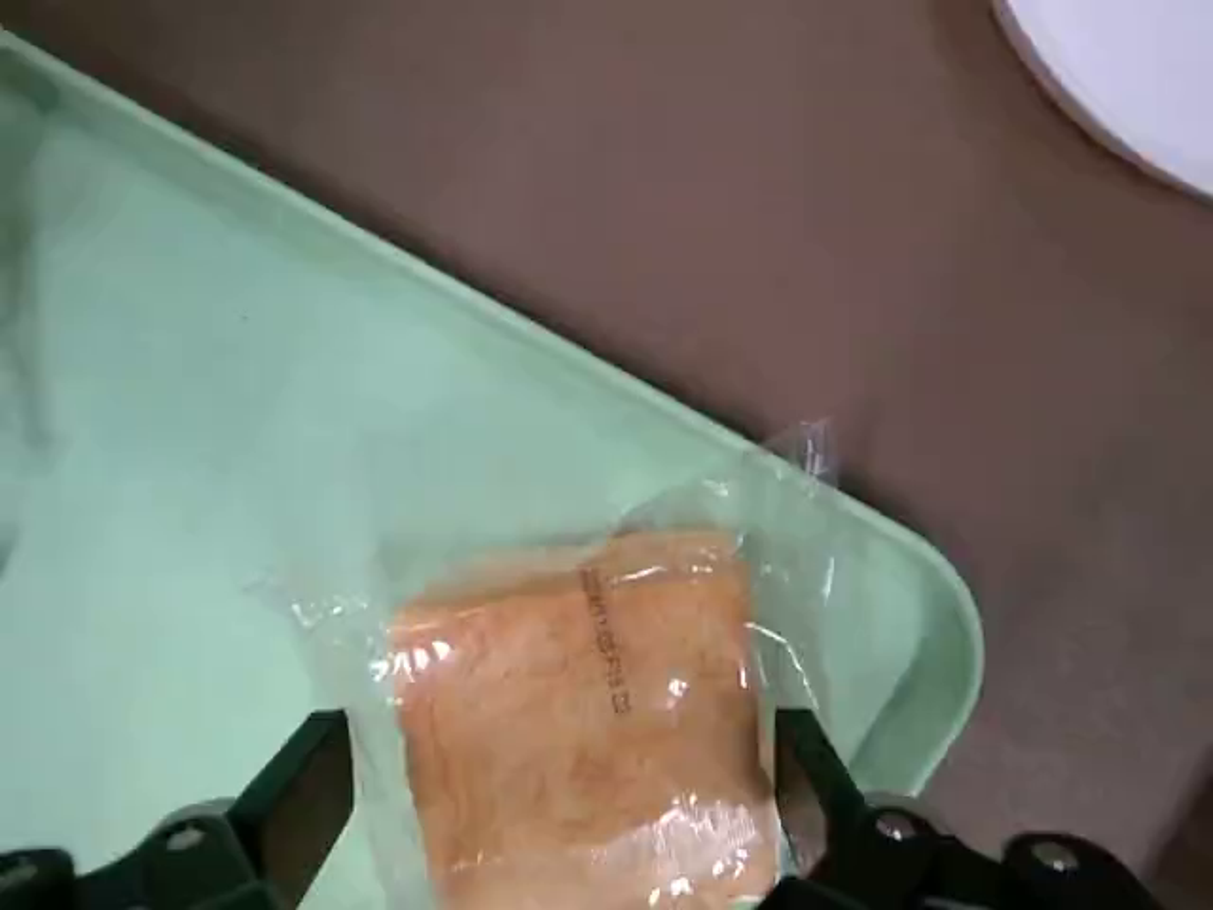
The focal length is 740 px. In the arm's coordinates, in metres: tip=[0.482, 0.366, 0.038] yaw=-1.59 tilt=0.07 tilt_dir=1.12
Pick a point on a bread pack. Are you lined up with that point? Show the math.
Bread pack: pixel (588, 709)
Where the gripper would land: (568, 715)
Error right in the image ~ 0.005 m
Error up in the image ~ 0.005 m
Image right, in the arm's axes = (cos(yaw), sin(yaw)) = (cos(-1.59), sin(-1.59)) = (-0.019, -1.000)
Image up, in the arm's axes = (-sin(yaw), cos(yaw)) = (1.000, -0.019)
Move = error right * image right + error up * image up = 0.005 * (-0.019, -1.000) + 0.005 * (1.000, -0.019) = (0.005, -0.005) m
Target = tip + move = (0.482, 0.366) + (0.005, -0.005) = (0.487, 0.361) m
Length of the move = sqrt(0.005**2 + (-0.005)**2) = 0.007 m
Lined up (within 0.02 m)? 0.007 < 0.02, so yes
